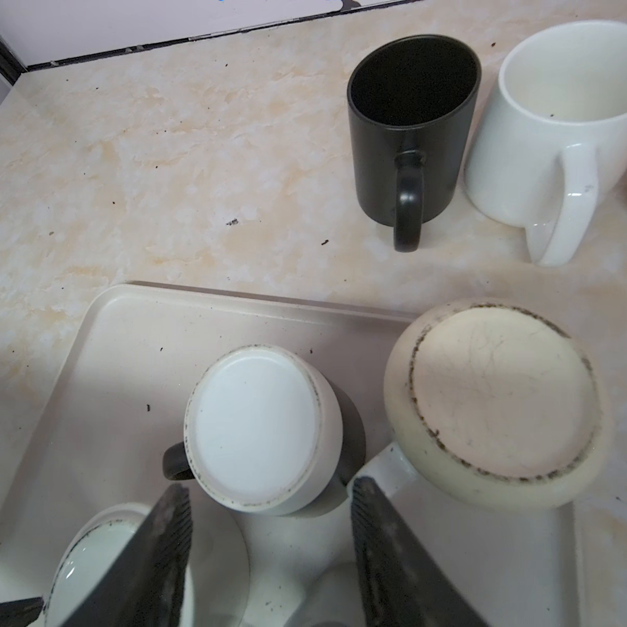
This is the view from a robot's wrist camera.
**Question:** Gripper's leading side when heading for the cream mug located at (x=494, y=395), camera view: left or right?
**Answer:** right

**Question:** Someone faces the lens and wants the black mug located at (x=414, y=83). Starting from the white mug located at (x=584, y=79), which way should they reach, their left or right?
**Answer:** right

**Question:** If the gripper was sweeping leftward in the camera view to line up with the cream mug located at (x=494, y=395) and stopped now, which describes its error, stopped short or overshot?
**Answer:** overshot

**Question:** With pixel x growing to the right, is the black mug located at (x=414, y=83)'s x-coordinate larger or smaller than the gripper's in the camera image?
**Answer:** larger

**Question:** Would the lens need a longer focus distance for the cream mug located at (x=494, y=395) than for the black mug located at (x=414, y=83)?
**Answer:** no

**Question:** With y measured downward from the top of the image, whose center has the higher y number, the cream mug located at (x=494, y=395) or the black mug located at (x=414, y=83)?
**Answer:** the cream mug

